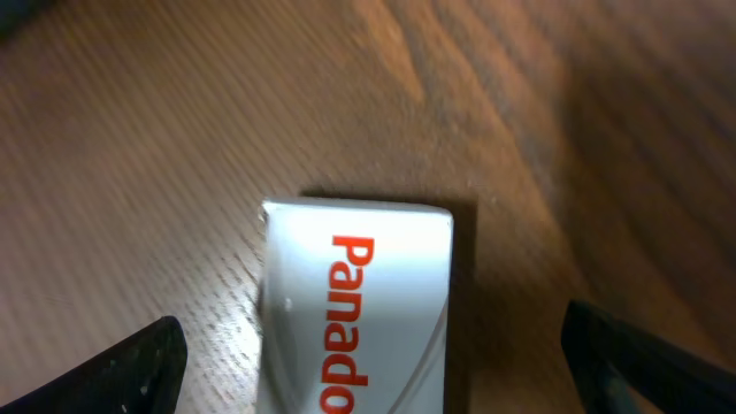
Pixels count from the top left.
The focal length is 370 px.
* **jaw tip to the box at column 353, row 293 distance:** 1.4 centimeters.
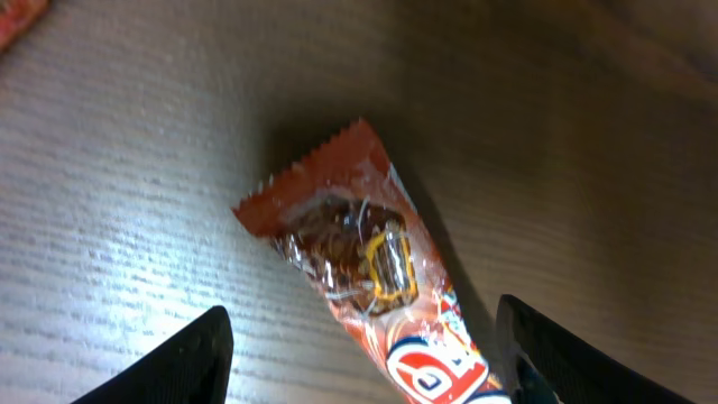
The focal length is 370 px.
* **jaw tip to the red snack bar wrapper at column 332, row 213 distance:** 3.9 centimeters.
